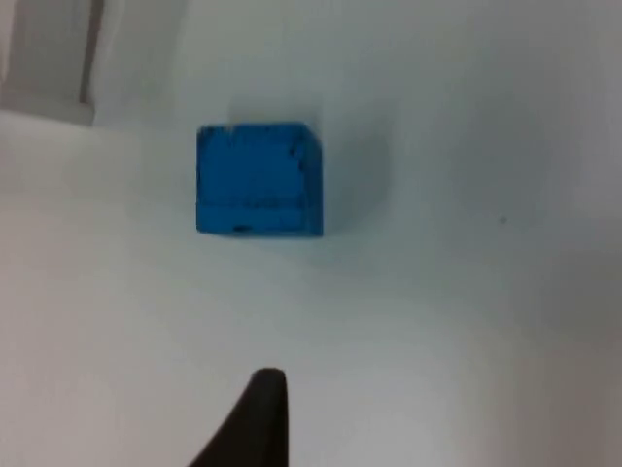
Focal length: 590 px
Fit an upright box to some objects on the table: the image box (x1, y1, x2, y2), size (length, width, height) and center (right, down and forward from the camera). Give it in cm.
blue block: [196, 124, 323, 236], [5.2, 4.9, 5.0], [-2.1, -2.1, 28.7] cm

